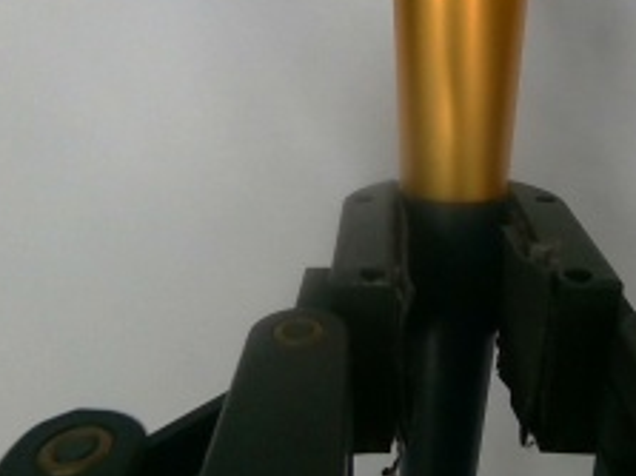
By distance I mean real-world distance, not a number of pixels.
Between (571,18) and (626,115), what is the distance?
0.095 feet

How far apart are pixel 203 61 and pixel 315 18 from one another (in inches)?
1.22

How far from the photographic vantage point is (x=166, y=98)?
165 mm

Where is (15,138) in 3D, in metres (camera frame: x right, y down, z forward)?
(-0.079, -0.027, 0.171)

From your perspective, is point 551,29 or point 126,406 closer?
point 551,29

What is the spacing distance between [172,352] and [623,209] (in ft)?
0.41

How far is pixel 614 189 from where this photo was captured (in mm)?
154

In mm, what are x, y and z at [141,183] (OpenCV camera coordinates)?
(-46, -14, 168)

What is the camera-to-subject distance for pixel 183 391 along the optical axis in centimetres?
17.2

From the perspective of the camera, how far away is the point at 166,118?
0.17 m

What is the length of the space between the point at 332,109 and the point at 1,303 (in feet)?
0.34

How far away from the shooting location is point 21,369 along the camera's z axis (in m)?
0.18

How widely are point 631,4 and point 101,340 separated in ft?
0.54

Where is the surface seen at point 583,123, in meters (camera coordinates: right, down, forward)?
(0.069, -0.030, 0.154)

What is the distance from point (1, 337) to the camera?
176 mm

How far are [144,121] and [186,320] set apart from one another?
5.4 cm

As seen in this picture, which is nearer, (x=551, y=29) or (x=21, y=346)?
(x=551, y=29)

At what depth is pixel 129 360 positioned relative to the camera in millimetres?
173

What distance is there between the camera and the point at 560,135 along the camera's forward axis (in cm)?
15.5

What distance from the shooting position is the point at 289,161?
0.16m
